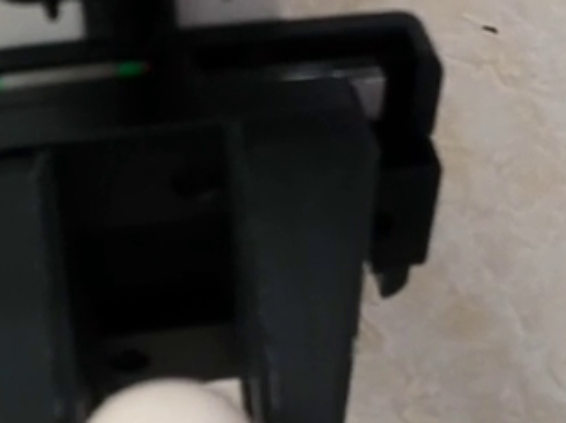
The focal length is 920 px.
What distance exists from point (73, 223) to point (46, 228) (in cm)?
1.6

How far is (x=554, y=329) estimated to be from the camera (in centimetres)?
43.9

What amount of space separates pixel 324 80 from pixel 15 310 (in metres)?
0.058

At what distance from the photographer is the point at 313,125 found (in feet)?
0.427

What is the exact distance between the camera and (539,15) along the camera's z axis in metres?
0.612

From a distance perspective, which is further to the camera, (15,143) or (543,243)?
(543,243)

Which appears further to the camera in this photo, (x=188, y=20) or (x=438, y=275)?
(x=438, y=275)

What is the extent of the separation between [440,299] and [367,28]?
1.041 feet

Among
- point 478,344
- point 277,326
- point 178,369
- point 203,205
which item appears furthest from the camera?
point 478,344

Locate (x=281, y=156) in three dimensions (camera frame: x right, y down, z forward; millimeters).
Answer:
(0, -8, 127)

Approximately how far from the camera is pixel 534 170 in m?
0.512

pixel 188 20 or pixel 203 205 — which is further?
pixel 188 20

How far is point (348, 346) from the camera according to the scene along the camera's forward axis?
0.391ft

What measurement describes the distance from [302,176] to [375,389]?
1.006 feet

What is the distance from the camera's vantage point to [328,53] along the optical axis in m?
0.152

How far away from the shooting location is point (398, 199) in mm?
157

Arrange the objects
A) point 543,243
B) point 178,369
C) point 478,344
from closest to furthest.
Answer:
1. point 178,369
2. point 478,344
3. point 543,243

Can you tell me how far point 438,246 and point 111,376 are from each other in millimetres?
328

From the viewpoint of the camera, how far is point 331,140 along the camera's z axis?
129 mm

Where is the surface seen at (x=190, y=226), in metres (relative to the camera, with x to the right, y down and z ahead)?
(-0.015, 0.002, 0.150)

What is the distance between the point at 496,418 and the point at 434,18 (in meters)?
0.299

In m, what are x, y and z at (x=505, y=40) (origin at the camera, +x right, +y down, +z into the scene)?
(0.146, -0.112, 0.592)

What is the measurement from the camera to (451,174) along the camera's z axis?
51.0 cm
